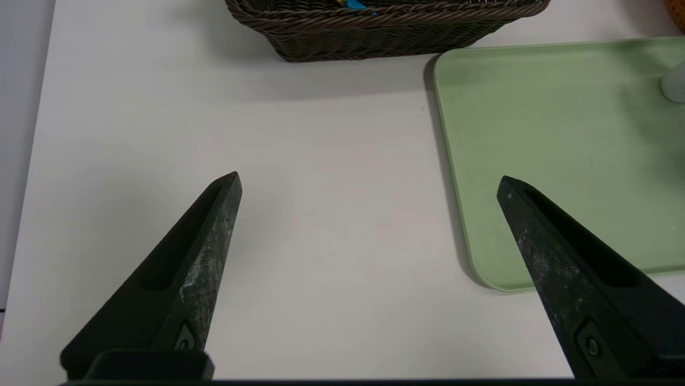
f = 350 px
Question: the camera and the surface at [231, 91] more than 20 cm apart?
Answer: Yes

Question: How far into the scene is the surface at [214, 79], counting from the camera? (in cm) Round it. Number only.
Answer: 39

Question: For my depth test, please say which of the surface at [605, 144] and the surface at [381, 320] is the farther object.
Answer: surface at [605, 144]

